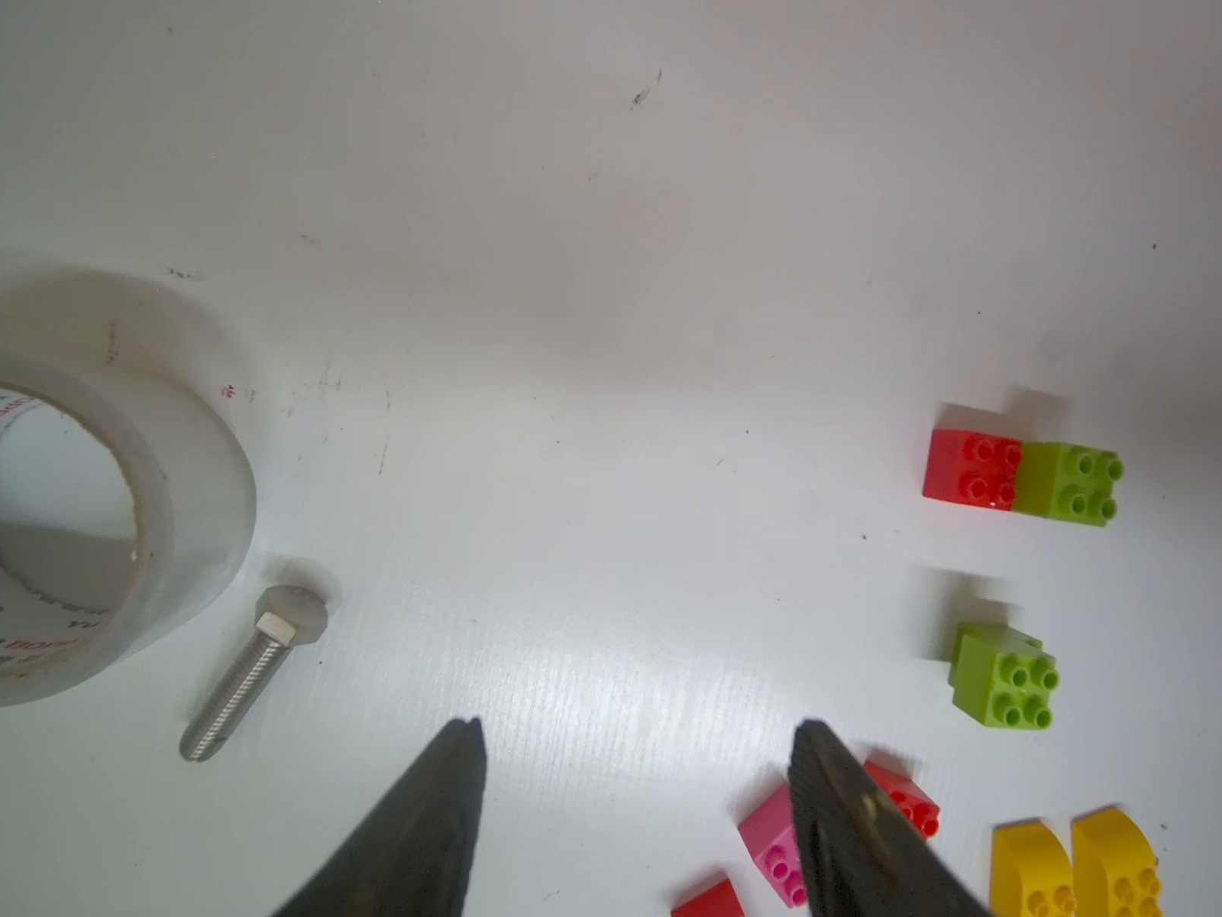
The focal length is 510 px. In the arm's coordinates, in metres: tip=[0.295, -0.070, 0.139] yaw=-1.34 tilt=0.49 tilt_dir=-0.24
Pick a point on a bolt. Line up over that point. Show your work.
Bolt: pixel (291, 616)
Spot straight below the gripper: (566, 572)
Error right in the picture ≈ -0.100 m
Error up in the picture ≈ -0.005 m
Picture right, in the arm's axes = (cos(yaw), sin(yaw)) = (cos(-1.34), sin(-1.34)) = (0.229, -0.973)
Picture up, in the arm's axes = (-sin(yaw), cos(yaw)) = (0.973, 0.229)
Move = error right · picture right + error up · picture up = -0.100 · (0.229, -0.973) + (-0.005) · (0.973, 0.229) = (-0.028, 0.096) m
Goal = tip + move = (0.295, -0.070) + (-0.028, 0.096) = (0.267, 0.026) m
Distance to move = √((-0.028)² + 0.096²) = 0.100 m
Lined up to begin with (within 0.02 m)? 0.100 ≥ 0.02, so no
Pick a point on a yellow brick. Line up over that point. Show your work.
Yellow brick: pixel (1029, 861)
Spot straight below the gripper: (566, 572)
Error right in the picture ≈ 0.235 m
Error up in the picture ≈ -0.150 m
Picture right, in the arm's axes = (cos(yaw), sin(yaw)) = (cos(-1.34), sin(-1.34)) = (0.229, -0.973)
Picture up, in the arm's axes = (-sin(yaw), cos(yaw)) = (0.973, 0.229)
Move = error right · picture right + error up · picture up = 0.235 · (0.229, -0.973) + (-0.150) · (0.973, 0.229) = (-0.092, -0.263) m
Goal = tip + move = (0.295, -0.070) + (-0.092, -0.263) = (0.203, -0.333) m
Distance to move = √((-0.092)² + (-0.263)²) = 0.279 m
Lined up to begin with (within 0.02 m)? 0.279 ≥ 0.02, so no
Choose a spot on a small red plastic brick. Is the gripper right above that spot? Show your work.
Small red plastic brick: pixel (973, 463)
Spot straight below the gripper: (566, 572)
Error right in the picture ≈ 0.185 m
Error up in the picture ≈ 0.044 m
Picture right, in the arm's axes = (cos(yaw), sin(yaw)) = (cos(-1.34), sin(-1.34)) = (0.229, -0.973)
Picture up, in the arm's axes = (-sin(yaw), cos(yaw)) = (0.973, 0.229)
Move = error right · picture right + error up · picture up = 0.185 · (0.229, -0.973) + 0.044 · (0.973, 0.229) = (0.085, -0.170) m
Goal = tip + move = (0.295, -0.070) + (0.085, -0.170) = (0.380, -0.240) m
Distance to move = √(0.085² + (-0.170)²) = 0.190 m
Lined up (within 0.02 m)? 0.190 ≥ 0.02, so no
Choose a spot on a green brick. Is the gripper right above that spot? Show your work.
Green brick: pixel (1003, 673)
Spot straight below the gripper: (566, 572)
Error right in the picture ≈ 0.194 m
Error up in the picture ≈ -0.046 m
Picture right, in the arm's axes = (cos(yaw), sin(yaw)) = (cos(-1.34), sin(-1.34)) = (0.229, -0.973)
Picture up, in the arm's axes = (-sin(yaw), cos(yaw)) = (0.973, 0.229)
Move = error right · picture right + error up · picture up = 0.194 · (0.229, -0.973) + (-0.046) · (0.973, 0.229) = (0.000, -0.199) m
Goal = tip + move = (0.295, -0.070) + (0.000, -0.199) = (0.295, -0.269) m
Distance to move = √(0.000² + (-0.199)²) = 0.199 m
Lined up (within 0.02 m)? 0.199 ≥ 0.02, so no
